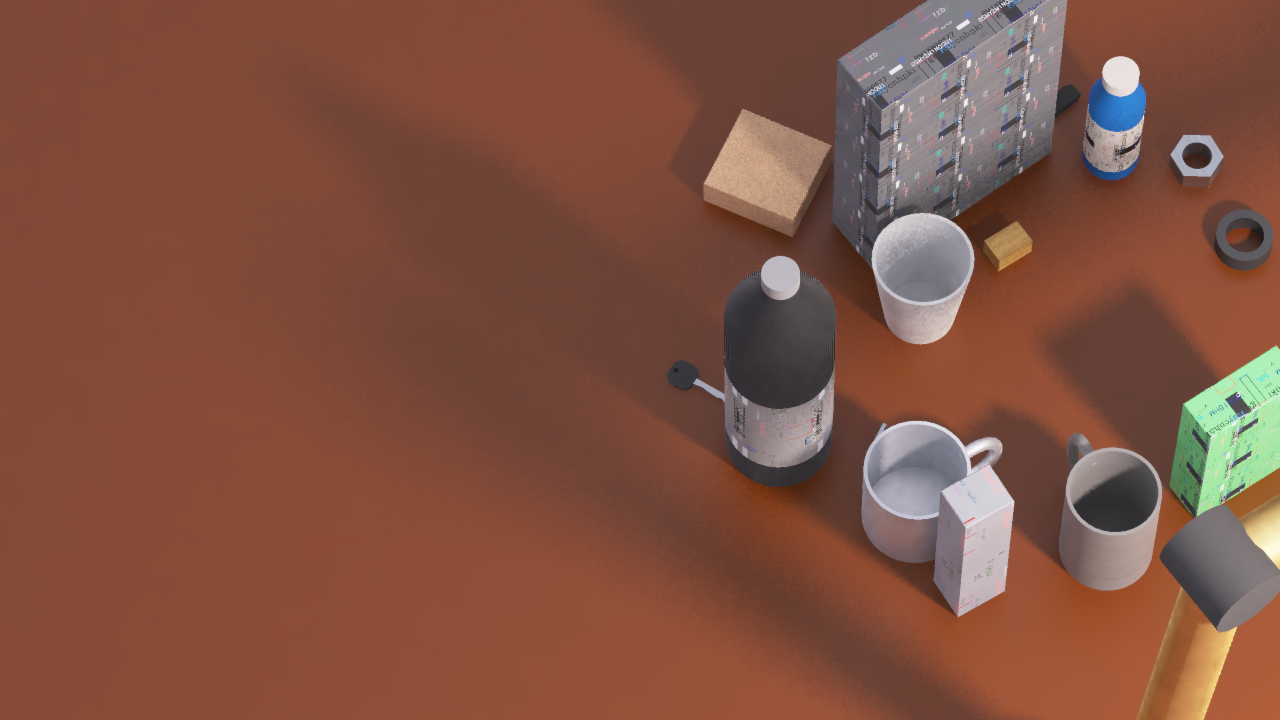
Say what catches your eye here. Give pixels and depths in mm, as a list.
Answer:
- nut (1197, 147): 4708 mm
- box (943, 110): 4494 mm

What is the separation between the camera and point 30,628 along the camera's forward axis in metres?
4.556

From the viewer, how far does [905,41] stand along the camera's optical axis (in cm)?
443.9

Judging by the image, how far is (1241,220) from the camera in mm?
4676

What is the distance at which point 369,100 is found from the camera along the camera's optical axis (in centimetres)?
475.3

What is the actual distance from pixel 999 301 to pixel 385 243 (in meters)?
0.514

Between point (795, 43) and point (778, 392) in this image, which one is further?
point (795, 43)

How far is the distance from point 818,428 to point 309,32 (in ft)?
1.963

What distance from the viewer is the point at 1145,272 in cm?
467.3

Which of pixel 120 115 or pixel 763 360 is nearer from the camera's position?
pixel 763 360

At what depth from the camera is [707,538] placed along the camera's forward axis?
457.9cm

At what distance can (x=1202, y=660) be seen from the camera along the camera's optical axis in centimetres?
409.3

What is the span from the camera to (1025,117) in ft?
15.159

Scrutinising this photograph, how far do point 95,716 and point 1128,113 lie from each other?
3.195 ft

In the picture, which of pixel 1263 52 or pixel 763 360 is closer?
pixel 763 360

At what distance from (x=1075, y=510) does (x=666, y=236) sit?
0.457 metres

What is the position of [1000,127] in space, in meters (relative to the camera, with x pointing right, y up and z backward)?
(0.295, 0.190, -4.602)

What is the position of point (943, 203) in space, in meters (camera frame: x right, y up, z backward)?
(0.251, 0.130, -4.655)
